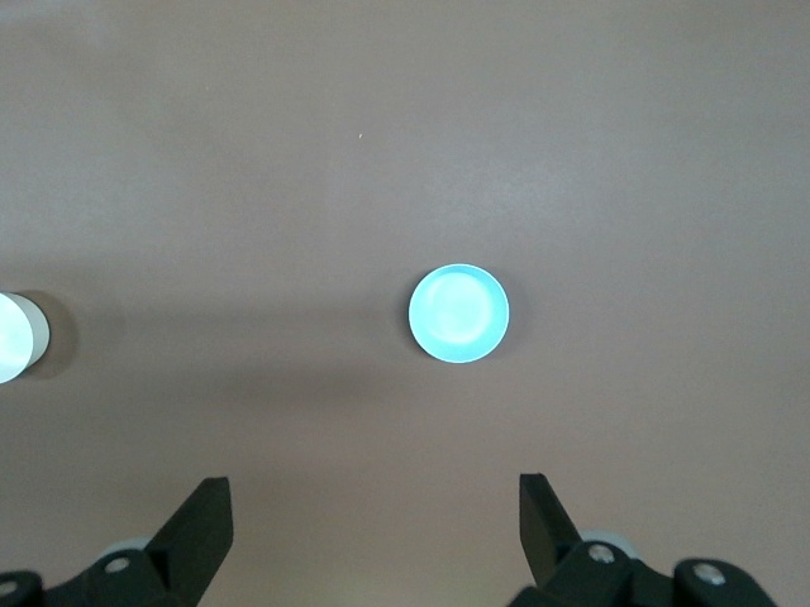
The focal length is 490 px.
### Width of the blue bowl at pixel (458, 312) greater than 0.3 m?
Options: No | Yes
No

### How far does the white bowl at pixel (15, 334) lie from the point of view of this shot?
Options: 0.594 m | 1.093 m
0.594 m

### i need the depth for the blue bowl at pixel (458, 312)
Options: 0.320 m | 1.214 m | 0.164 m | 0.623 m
0.623 m

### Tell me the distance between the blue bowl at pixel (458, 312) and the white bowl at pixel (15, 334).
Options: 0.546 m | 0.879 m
0.546 m

